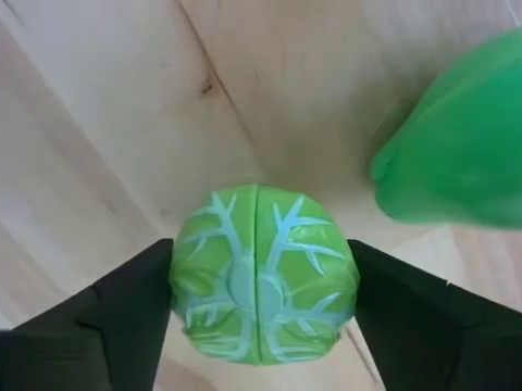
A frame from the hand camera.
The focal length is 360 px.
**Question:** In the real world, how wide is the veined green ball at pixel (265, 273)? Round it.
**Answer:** 2 inches

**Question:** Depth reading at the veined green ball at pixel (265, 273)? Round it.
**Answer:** 3 inches

